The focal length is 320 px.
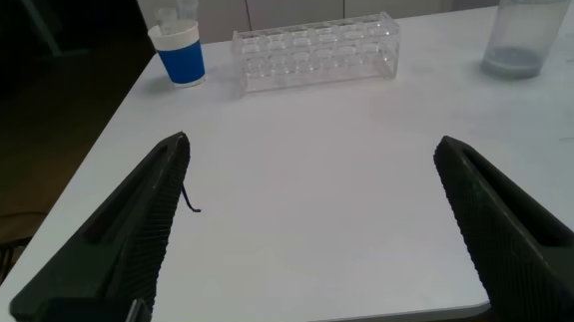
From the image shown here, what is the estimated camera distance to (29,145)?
1.88 metres

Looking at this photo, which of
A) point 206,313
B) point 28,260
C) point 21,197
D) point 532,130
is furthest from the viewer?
point 21,197

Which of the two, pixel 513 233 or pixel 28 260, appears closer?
pixel 513 233

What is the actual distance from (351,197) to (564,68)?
391mm

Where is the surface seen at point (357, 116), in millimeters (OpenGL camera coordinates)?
(92, 59, -422)

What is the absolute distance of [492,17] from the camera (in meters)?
0.62

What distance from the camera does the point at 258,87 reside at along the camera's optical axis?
49.9 cm

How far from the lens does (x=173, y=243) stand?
30.4 cm

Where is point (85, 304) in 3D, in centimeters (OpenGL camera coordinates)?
(-3.9, -2.8, -6.2)

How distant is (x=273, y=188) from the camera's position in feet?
1.12

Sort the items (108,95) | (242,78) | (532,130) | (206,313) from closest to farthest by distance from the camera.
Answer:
(206,313), (532,130), (242,78), (108,95)

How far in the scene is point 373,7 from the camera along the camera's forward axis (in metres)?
1.24

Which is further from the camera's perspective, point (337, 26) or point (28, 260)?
point (337, 26)

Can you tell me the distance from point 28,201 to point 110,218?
1.87m

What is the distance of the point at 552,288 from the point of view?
0.07 meters

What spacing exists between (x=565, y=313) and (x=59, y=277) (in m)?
0.10

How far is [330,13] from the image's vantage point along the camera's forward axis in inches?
52.70

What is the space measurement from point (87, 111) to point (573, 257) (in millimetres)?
2485

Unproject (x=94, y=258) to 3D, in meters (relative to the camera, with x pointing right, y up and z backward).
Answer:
(-0.043, -0.022, -0.071)

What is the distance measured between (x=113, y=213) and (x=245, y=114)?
379 millimetres

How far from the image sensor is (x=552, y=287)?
6.7 cm

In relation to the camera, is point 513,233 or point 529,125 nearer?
point 513,233

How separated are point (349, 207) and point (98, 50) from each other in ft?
10.97
